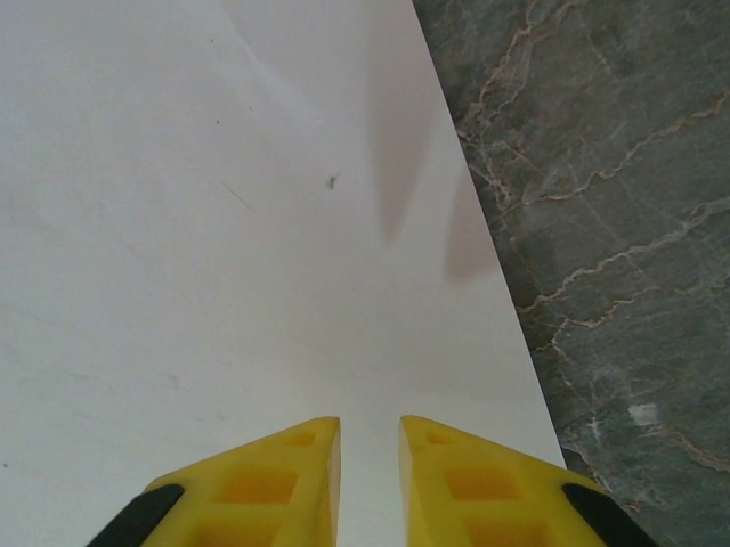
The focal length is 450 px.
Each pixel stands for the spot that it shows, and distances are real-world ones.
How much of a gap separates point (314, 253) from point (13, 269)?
0.082 metres

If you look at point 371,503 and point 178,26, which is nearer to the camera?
point 178,26

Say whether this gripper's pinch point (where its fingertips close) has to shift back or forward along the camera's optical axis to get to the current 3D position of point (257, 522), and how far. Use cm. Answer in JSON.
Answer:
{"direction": "back", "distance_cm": 3.6}

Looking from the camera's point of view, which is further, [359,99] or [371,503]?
[371,503]

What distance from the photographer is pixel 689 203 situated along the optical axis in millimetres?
84

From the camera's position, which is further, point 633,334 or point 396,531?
point 396,531

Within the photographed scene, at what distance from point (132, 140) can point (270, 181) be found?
0.110 feet

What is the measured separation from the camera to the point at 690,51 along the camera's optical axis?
0.078 metres

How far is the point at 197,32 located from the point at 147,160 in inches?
1.18

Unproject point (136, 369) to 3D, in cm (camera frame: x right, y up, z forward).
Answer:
(-6.2, -2.7, 11.8)

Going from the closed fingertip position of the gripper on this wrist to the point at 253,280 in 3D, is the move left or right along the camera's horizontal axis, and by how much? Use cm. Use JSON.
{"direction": "left", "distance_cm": 2.8}

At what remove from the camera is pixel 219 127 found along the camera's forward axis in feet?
0.316

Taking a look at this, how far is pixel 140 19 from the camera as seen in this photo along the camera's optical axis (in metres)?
0.093

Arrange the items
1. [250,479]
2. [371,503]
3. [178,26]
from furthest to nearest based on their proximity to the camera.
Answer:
[371,503]
[178,26]
[250,479]

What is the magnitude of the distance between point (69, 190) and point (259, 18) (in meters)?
0.062

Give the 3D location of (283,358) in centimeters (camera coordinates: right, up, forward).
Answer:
(-2.1, -2.2, 10.9)

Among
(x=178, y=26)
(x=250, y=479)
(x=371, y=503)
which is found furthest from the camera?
(x=371, y=503)

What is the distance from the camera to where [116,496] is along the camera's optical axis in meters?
0.132

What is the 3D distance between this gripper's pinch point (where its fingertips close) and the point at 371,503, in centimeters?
3.5

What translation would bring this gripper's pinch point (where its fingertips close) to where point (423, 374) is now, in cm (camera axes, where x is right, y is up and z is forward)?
(1.2, 1.1, 1.1)

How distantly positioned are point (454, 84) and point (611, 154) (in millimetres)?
33

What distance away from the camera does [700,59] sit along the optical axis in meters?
0.078

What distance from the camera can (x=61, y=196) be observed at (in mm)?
107

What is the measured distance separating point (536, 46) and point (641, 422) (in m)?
0.082

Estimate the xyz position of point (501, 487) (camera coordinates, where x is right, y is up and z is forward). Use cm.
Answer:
(2.1, -3.5, 7.1)

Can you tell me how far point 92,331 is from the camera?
0.117 m

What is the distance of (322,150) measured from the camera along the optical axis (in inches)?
3.70
